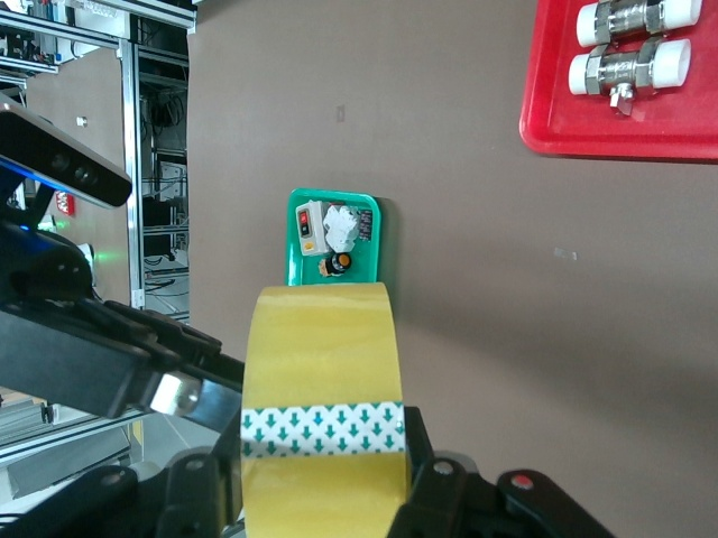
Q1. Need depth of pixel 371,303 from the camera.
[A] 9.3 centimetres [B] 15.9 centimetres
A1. [B]

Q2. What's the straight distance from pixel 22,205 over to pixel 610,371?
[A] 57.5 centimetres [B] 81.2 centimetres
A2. [A]

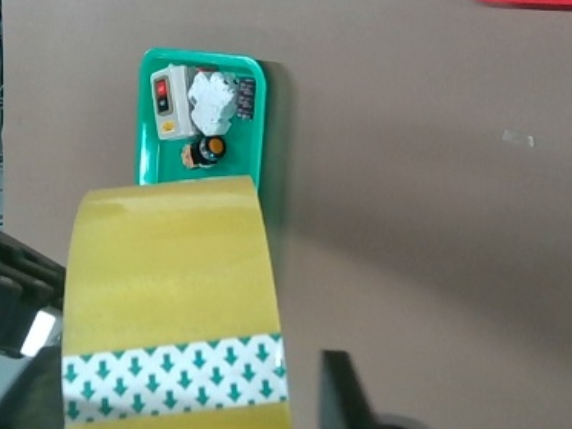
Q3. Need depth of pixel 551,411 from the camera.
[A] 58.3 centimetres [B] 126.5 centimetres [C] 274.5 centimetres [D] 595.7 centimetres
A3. [A]

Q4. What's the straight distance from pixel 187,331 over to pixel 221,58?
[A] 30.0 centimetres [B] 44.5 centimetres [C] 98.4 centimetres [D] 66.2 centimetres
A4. [D]

